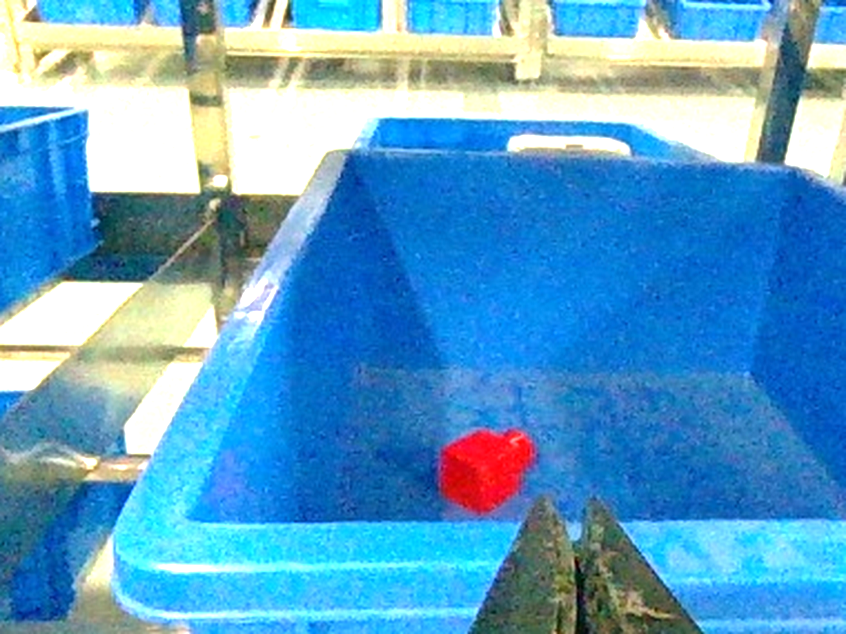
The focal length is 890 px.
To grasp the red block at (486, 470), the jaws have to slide left.
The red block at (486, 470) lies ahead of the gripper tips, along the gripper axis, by thirteen inches.
